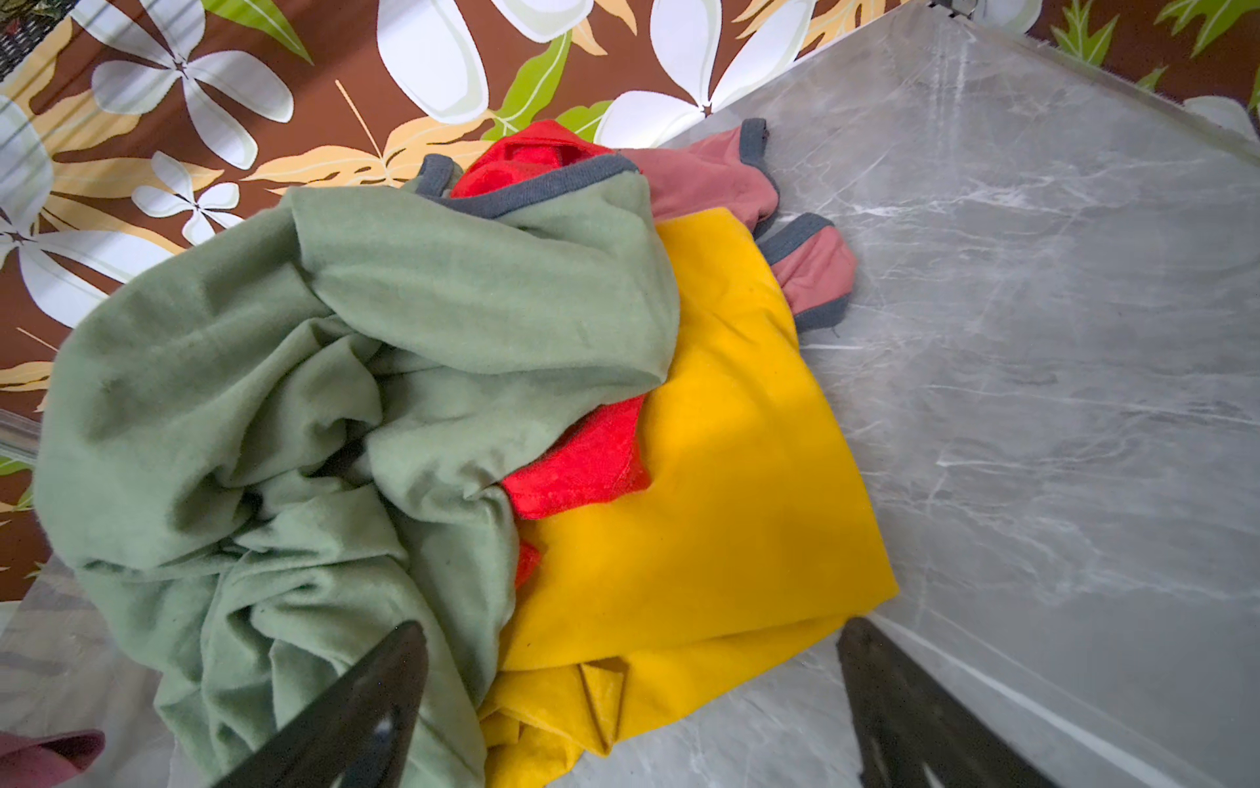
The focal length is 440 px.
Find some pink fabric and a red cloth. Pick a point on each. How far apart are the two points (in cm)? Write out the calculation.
Pink fabric: pixel (816, 272), depth: about 23.8 cm
Red cloth: pixel (588, 469), depth: about 18.5 cm
Offset across the image: about 14.8 cm
Depth offset = 23.8 - 18.5 = 5.3 cm
Straight-line distance = sqrt(offset across the image^2 + depth offset^2) = sqrt(14.8^2 + 5.3^2) = 15.7 cm
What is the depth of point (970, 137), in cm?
26.7
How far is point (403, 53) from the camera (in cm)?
37.7
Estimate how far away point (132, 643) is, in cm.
16.7
